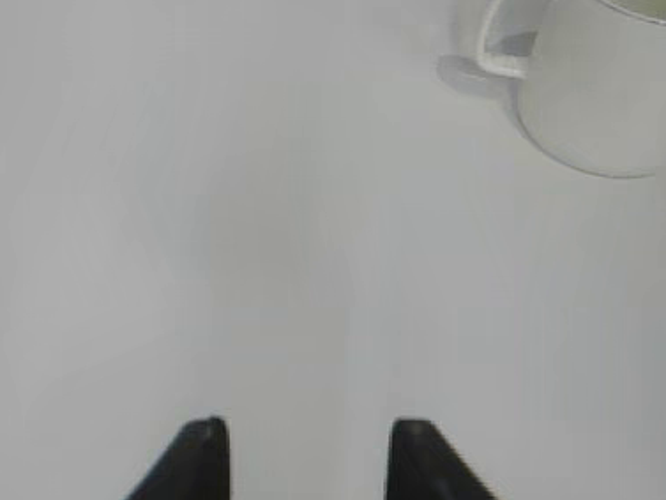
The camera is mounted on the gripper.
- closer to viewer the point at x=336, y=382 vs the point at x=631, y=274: the point at x=336, y=382
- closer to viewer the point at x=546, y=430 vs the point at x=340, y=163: the point at x=546, y=430
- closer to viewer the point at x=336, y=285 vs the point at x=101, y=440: the point at x=101, y=440
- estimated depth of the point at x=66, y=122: 426 millimetres
